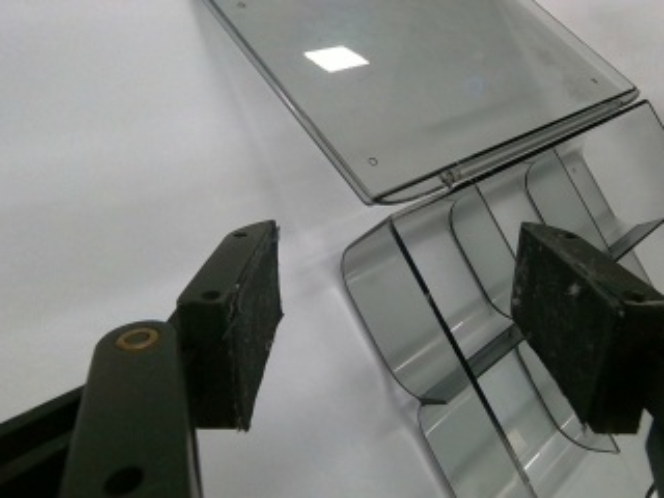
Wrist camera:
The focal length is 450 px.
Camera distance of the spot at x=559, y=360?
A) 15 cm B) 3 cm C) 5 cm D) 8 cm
D)
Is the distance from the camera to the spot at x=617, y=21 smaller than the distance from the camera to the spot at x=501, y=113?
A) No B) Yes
A)
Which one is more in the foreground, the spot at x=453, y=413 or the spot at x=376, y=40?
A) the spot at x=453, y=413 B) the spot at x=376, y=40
A)
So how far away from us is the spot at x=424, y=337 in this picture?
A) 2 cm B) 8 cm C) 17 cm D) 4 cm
C)
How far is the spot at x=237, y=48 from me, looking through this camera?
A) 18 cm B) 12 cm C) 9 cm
A)
